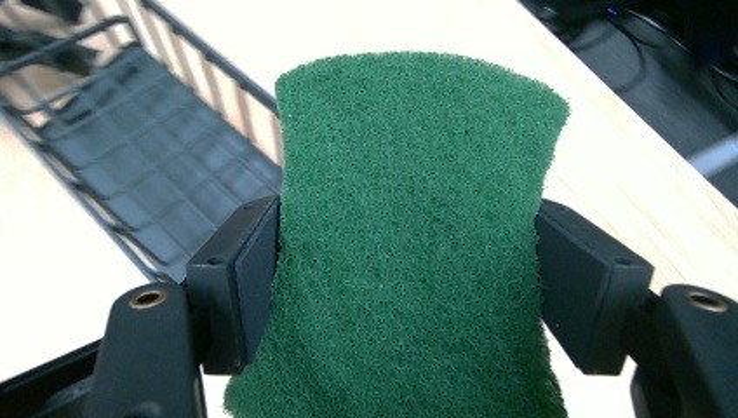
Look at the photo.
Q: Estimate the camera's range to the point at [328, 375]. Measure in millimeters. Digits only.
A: 82
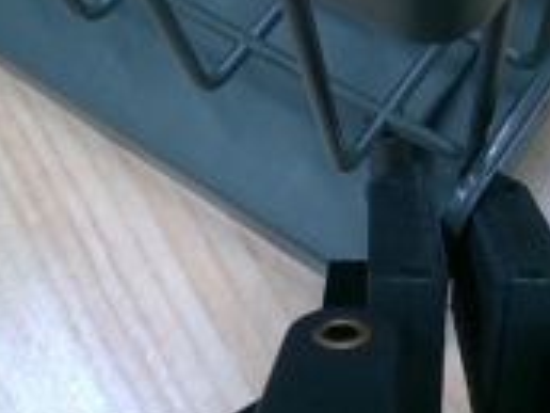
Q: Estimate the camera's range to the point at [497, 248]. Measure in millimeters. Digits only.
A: 79
